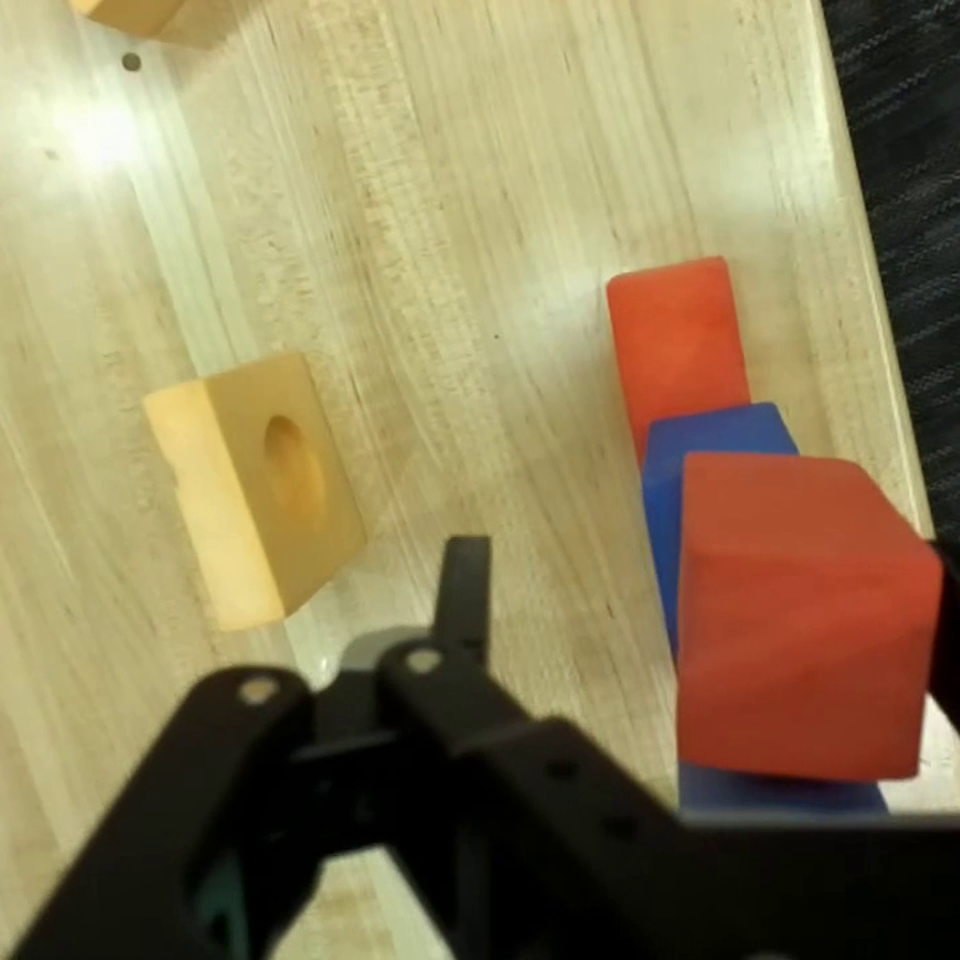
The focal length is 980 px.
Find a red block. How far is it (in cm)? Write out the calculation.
Pixel: (807, 562)
Opposite edges: (678, 612), (935, 623)
Size in the image = sqrt((935 - 678)^2 + (623 - 612)^2) = 257 px
Physical size ≈ 3.8 cm
Distance from the camera = focal length * physical size / size in the image = 980 * 3.8 / 257 = 14.5 cm
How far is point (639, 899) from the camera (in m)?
0.074
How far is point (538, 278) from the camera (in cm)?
32.8
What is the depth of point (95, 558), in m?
0.383
